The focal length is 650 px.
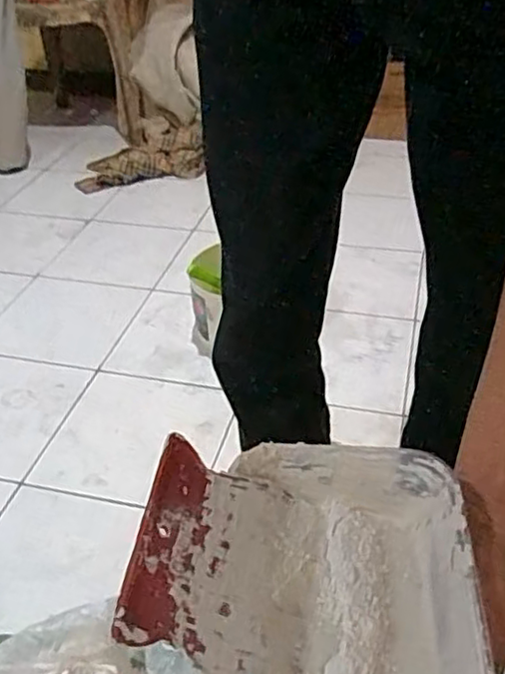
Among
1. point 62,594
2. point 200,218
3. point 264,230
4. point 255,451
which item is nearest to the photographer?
point 255,451

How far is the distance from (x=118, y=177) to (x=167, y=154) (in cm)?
15.8

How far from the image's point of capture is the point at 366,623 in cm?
29.5

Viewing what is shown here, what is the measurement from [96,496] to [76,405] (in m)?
0.232

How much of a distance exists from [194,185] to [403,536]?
1.581 m

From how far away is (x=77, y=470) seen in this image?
104.0cm

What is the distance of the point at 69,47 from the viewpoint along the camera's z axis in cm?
219.4

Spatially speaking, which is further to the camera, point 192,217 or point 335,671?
point 192,217

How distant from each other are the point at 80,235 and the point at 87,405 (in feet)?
1.998

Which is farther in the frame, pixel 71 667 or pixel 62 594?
pixel 62 594

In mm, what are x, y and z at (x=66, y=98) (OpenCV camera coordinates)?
(-603, -768, 2163)

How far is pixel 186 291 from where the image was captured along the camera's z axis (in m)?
1.466

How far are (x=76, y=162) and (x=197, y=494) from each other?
1937mm

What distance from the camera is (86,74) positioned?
2195 mm

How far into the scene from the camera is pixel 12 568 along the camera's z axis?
2.963 ft

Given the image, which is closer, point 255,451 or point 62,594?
point 255,451

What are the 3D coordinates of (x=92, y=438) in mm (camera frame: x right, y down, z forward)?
(-276, 176, 1104)

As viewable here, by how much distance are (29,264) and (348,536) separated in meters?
1.413

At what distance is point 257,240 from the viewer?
0.627 m

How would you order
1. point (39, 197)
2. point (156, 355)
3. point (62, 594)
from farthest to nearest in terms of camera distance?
point (39, 197)
point (156, 355)
point (62, 594)

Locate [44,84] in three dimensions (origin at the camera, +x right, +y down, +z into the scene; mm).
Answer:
(-670, -809, 2154)

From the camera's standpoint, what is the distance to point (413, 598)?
0.320 meters

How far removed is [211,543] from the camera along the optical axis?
28.9cm
